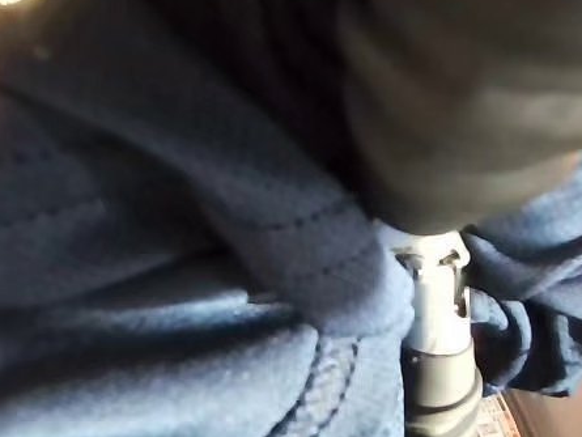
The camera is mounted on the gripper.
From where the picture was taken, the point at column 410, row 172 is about 76 mm away.
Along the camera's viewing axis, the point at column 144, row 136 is 69 mm out.
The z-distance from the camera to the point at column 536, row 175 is 81 mm.
